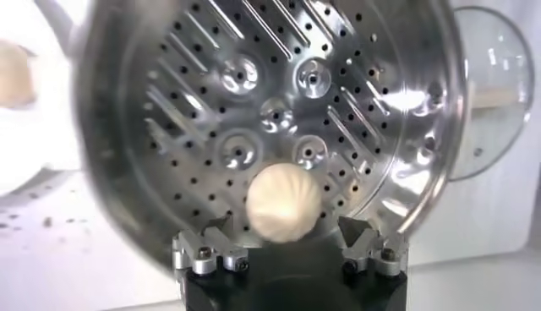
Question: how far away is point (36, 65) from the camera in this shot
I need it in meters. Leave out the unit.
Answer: 0.346

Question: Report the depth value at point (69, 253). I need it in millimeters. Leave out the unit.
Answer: 407

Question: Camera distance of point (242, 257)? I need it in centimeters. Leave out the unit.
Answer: 14.7

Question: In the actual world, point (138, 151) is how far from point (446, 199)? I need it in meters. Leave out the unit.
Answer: 0.531

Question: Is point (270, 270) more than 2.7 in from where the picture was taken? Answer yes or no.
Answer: yes

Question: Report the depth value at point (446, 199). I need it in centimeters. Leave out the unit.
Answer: 52.3

